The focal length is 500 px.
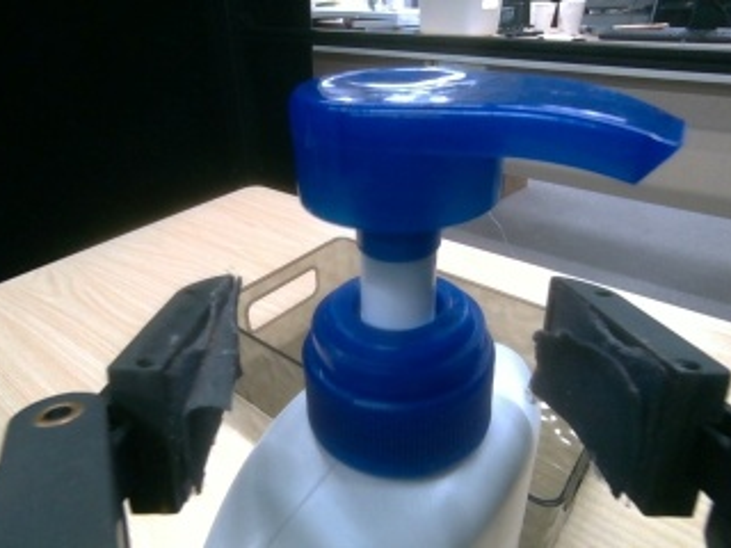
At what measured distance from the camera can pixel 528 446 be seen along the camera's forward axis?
9.3cm

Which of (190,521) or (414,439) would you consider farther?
(190,521)

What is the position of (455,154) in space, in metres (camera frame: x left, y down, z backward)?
(-0.011, -0.015, -0.062)

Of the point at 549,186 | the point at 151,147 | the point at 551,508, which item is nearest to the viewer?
the point at 551,508

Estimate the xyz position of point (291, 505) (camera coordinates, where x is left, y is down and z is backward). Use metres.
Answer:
(0.014, 0.043, -0.090)

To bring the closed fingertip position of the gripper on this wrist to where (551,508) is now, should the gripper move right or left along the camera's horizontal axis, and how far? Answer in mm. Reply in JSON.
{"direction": "right", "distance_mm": 80}

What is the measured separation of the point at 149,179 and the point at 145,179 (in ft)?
0.044

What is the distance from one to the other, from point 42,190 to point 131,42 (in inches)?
18.25

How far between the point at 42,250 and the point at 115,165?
11.98 inches

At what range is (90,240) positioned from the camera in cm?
139.4

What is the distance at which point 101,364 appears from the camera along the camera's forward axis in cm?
42.9

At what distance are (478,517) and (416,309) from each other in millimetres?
41

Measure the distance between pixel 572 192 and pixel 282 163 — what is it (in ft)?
4.805

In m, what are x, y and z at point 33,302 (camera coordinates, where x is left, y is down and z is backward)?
(0.359, 0.031, -0.516)

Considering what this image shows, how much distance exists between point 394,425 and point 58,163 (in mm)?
1463

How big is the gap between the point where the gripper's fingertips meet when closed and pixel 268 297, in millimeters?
417

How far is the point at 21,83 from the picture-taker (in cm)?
114.2

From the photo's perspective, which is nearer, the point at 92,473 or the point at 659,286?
the point at 92,473

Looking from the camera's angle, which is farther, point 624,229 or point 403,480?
point 624,229

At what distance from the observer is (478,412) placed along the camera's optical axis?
0.091 metres

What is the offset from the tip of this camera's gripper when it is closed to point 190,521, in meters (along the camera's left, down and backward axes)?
(0.112, 0.145, -0.188)

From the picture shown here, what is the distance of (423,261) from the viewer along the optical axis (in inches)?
3.18

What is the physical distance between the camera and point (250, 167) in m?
1.627

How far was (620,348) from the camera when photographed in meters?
0.078

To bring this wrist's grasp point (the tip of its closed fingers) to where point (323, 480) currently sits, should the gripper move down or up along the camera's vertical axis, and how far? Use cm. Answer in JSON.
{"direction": "down", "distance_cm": 3.0}

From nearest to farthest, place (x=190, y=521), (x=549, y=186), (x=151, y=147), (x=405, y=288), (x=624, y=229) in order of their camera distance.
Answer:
(x=405, y=288) → (x=190, y=521) → (x=151, y=147) → (x=624, y=229) → (x=549, y=186)

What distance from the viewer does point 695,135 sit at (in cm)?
134.2
